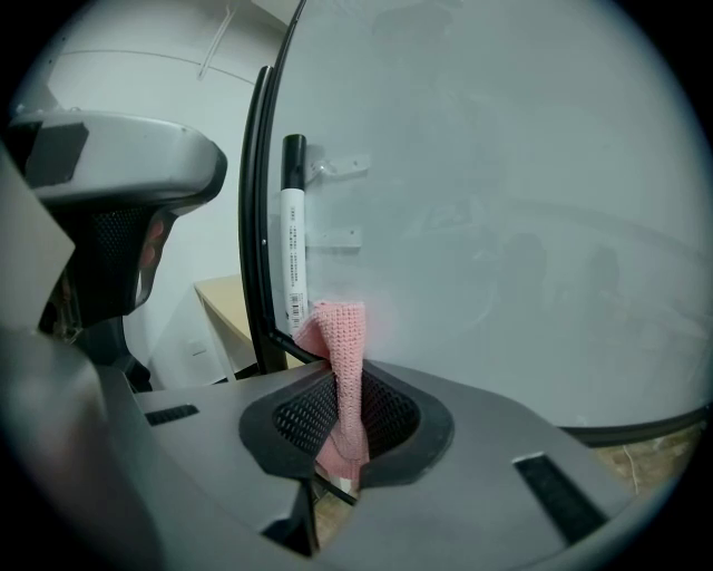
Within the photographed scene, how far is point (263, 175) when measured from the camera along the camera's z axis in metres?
0.12

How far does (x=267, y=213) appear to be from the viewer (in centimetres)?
13.0

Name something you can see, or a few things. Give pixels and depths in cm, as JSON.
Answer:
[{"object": "marker pen", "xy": [292, 234], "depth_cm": 9.8}, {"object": "cloth", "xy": [343, 346], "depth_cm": 8.7}]

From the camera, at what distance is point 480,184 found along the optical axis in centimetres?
5.2

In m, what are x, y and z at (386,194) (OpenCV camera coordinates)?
(0.014, -0.041, 0.074)

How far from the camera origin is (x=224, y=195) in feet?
2.67

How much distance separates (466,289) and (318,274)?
0.08 metres

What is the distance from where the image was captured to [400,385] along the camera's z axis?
0.07 meters

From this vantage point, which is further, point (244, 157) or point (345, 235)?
point (244, 157)

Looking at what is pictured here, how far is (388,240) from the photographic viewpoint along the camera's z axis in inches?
3.08

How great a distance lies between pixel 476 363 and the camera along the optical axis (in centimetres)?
6.4

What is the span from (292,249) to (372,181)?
6.1 cm

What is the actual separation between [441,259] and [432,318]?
0.03 m

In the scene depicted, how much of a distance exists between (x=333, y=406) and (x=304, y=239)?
10.7 centimetres

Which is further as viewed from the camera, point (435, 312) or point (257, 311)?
point (257, 311)

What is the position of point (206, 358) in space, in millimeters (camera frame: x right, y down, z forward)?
(-880, 454, 750)

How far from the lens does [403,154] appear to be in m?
0.07

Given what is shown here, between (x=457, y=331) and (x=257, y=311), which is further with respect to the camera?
(x=257, y=311)
